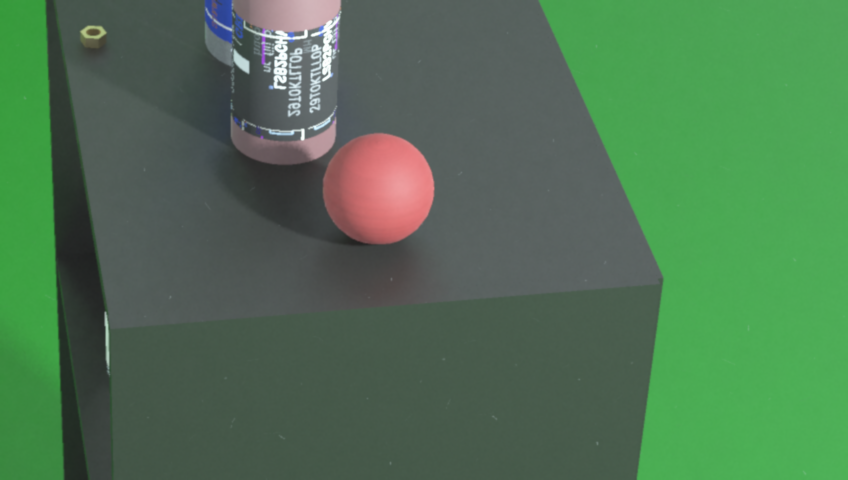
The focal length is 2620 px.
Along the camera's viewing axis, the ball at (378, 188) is 4.3 ft out.
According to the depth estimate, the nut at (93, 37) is 4.9 ft from the camera.
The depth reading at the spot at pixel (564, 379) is 4.5 ft.
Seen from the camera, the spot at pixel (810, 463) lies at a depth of 7.7 ft.
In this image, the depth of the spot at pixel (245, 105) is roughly 4.6 ft.
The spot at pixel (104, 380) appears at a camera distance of 5.3 ft.
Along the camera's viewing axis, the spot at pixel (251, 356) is 4.3 ft out.
